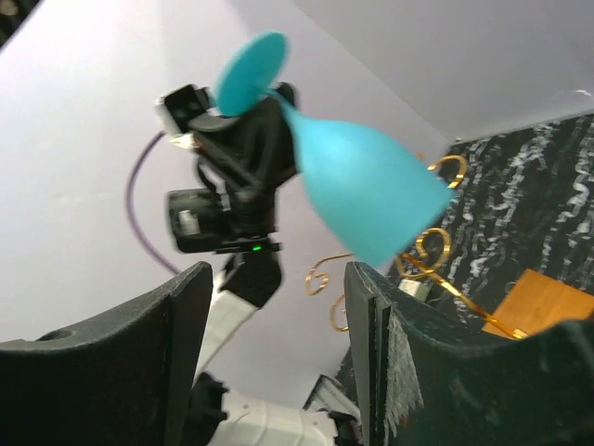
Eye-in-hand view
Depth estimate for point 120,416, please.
6.8 cm
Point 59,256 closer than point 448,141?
yes
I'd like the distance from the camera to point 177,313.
10.1 cm
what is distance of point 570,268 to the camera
56.1 cm
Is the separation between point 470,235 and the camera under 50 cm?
no
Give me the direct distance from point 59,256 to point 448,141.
99.4 cm
